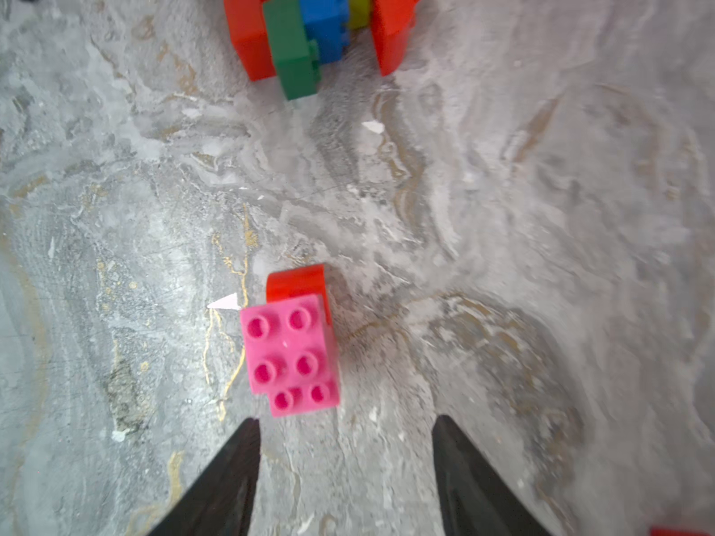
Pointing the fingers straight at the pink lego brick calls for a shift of 2.4 cm to the left and 1.0 cm up.
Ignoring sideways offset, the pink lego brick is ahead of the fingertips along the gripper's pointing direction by 3.0 cm.
